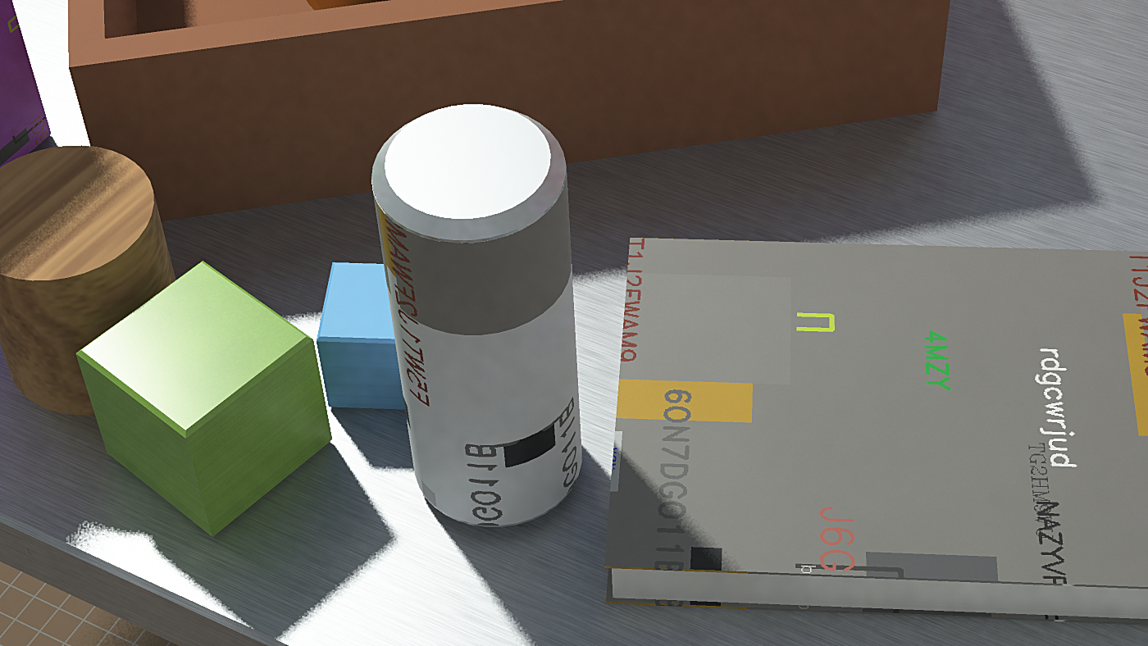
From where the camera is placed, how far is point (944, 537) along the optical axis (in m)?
0.631

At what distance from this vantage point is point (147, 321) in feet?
2.156

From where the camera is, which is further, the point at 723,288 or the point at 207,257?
the point at 207,257

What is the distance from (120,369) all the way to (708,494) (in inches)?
7.12

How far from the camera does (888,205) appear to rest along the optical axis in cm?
75.2

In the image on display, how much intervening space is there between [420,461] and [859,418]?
136mm

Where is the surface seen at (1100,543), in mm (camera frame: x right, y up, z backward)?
(154, -64, -628)

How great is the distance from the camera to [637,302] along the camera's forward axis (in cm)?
69.9

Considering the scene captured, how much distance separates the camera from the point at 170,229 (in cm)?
75.6

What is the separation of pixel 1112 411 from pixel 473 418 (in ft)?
0.654

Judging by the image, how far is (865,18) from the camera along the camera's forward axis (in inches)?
29.32

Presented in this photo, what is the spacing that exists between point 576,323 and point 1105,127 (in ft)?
0.692

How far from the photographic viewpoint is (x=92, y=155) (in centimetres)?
68.9

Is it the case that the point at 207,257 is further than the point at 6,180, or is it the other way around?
the point at 207,257

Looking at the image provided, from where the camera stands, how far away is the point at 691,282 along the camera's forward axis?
704 mm

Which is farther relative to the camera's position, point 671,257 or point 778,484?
point 671,257

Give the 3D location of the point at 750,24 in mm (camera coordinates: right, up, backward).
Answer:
(61, 103, -738)
